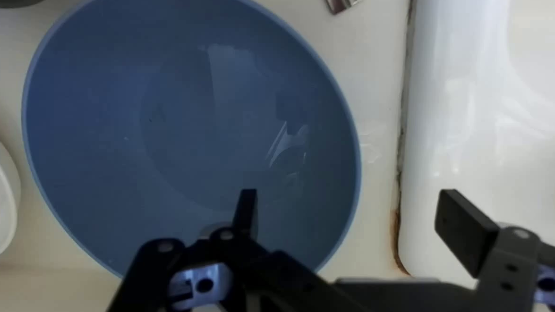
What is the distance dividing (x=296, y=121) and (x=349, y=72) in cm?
4.1

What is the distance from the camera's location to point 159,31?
179 millimetres

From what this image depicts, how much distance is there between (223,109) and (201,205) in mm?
71

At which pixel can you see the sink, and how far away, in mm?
[456, 131], 190 mm

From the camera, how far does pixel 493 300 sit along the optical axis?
0.076 meters

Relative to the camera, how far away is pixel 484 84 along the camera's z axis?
179 mm

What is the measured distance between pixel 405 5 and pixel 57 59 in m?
0.175

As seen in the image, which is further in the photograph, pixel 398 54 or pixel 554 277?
pixel 398 54

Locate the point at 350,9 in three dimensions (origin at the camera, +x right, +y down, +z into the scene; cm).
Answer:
(3.9, -7.9, 18.7)

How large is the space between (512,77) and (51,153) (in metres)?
0.246

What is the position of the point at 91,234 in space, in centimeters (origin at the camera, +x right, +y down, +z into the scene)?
(-10.6, 4.5, 19.8)

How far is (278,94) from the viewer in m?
0.200

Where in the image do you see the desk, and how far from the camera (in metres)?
[379, 52], 0.192 metres

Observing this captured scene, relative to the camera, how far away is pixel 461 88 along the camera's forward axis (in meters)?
0.180

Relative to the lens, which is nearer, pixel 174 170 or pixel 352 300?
pixel 352 300

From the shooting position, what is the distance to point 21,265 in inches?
11.55

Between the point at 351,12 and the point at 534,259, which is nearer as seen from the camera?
the point at 534,259

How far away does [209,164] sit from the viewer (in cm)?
22.7

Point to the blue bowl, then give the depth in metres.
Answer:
(86, 131), 0.200 metres

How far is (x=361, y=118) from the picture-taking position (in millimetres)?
207
